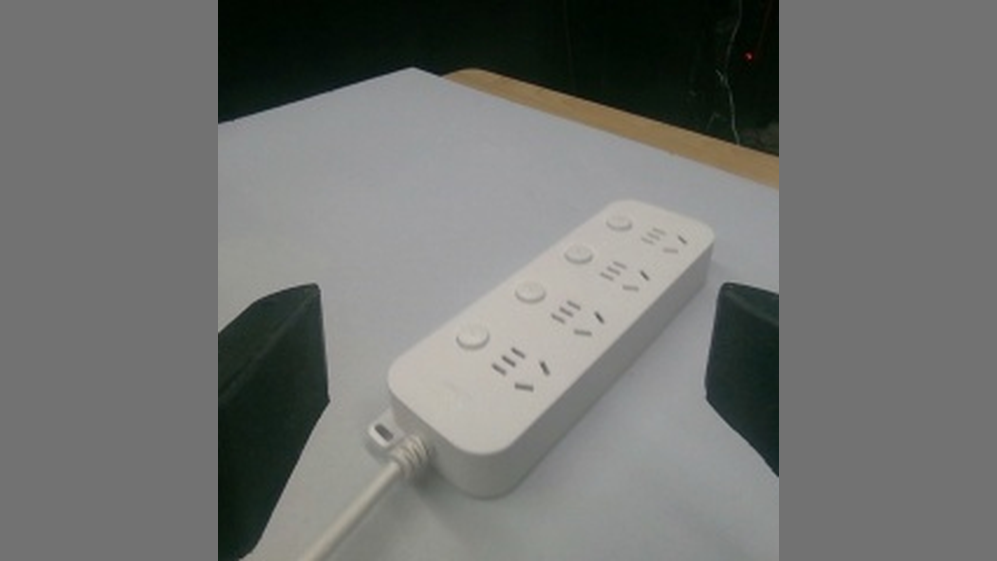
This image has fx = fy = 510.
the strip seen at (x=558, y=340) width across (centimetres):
7.2
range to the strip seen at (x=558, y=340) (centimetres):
23.0
